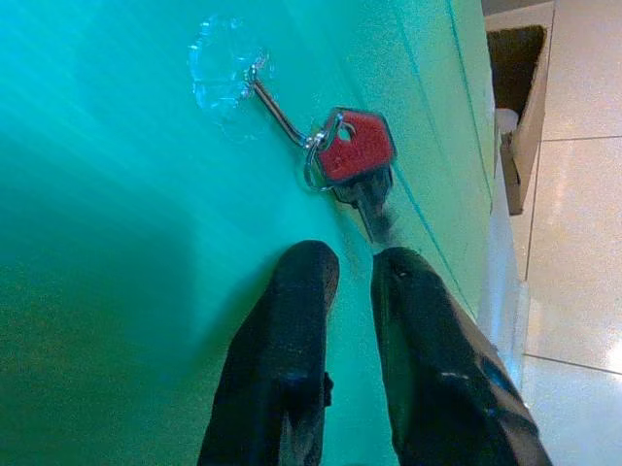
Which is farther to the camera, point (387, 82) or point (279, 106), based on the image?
point (387, 82)

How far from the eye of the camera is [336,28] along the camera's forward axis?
115mm

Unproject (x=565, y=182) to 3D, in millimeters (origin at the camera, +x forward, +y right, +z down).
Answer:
(910, 579, -116)

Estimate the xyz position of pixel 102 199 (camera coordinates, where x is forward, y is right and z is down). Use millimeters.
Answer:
(64, -35, -5)

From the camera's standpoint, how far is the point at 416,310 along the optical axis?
71 millimetres

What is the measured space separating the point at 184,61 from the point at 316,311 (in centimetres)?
5.3

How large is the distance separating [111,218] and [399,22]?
0.132 meters

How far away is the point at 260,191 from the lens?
96 millimetres

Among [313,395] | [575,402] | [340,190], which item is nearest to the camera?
[313,395]

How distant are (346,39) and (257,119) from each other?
4.9 centimetres

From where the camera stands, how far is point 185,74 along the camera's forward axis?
0.074 metres

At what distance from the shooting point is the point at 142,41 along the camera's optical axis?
0.067 m

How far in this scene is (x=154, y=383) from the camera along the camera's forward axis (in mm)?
75

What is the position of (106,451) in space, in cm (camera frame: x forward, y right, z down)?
(7.0, -3.7, 3.9)

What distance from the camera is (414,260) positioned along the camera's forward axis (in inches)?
3.43

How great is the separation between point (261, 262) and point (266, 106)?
3.8cm

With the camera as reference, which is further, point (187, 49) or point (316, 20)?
point (316, 20)

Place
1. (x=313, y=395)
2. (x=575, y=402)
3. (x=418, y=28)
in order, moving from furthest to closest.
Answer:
(x=575, y=402) → (x=418, y=28) → (x=313, y=395)

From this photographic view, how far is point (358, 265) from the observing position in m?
0.135

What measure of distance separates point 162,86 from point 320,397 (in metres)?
0.060

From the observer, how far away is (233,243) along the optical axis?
8.9 cm

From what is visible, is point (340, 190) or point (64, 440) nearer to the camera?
point (64, 440)
